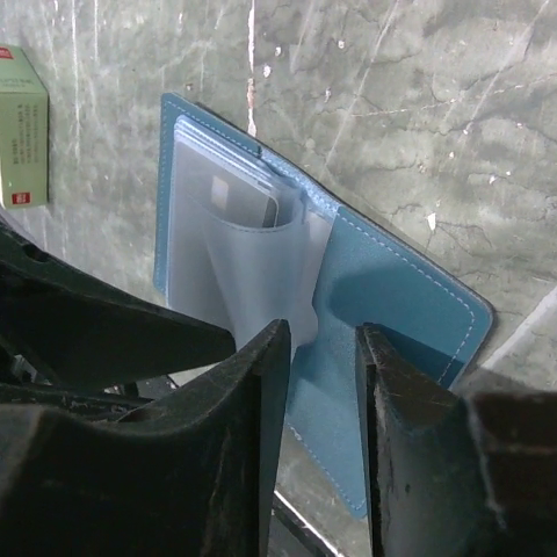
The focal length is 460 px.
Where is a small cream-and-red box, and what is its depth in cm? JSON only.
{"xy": [13, 122], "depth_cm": 31.8}
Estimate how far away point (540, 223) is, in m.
0.107
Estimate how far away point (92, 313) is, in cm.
16.6
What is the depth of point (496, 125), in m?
0.108
